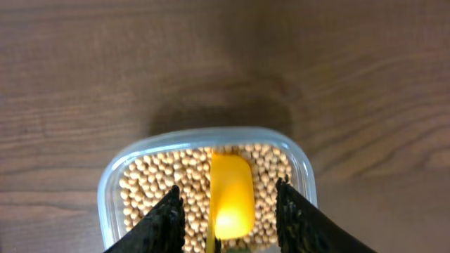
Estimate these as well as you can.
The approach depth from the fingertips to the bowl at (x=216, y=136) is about 7.9 centimeters.
